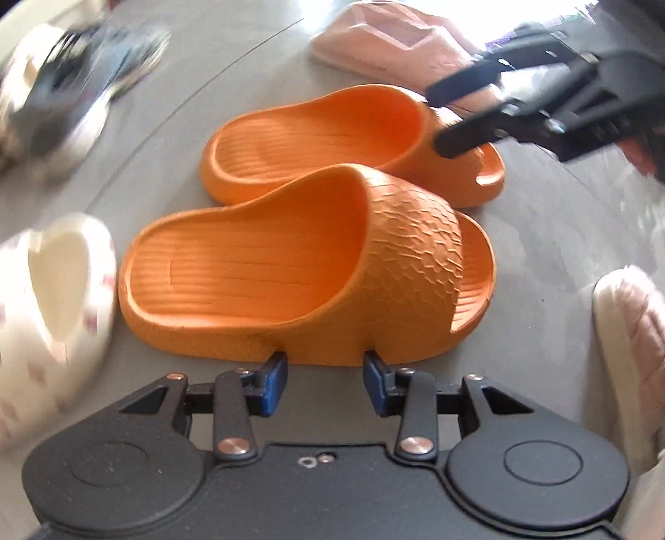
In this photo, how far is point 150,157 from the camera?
20.0 cm

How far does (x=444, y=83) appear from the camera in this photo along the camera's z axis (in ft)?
0.524

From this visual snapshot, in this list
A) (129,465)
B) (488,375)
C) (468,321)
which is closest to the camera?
(129,465)

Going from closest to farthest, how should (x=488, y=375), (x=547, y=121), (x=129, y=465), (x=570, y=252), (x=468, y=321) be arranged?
1. (x=129, y=465)
2. (x=547, y=121)
3. (x=468, y=321)
4. (x=488, y=375)
5. (x=570, y=252)

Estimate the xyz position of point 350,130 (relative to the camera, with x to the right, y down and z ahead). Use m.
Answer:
(0.016, -0.110, 0.198)

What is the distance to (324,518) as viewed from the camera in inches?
1.66

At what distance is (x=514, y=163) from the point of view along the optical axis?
0.248 metres

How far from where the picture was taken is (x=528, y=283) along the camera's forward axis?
204mm

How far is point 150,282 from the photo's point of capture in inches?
5.69

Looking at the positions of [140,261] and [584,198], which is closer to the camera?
[140,261]

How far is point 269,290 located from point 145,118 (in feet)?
0.717

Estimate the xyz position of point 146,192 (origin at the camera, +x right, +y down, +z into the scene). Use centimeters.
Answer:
(-13.1, -6.8, 19.0)

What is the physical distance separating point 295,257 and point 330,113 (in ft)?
0.408

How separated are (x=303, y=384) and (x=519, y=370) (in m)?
0.148

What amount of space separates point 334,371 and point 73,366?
0.143 meters

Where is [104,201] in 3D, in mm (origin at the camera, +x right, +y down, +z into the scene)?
(-168, -65, 184)

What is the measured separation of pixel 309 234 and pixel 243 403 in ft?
0.295

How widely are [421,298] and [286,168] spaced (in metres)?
0.124

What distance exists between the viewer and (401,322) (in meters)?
0.123

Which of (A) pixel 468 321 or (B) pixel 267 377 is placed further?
(A) pixel 468 321

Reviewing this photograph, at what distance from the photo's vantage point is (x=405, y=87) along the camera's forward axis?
273mm

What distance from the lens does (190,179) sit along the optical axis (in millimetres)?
197
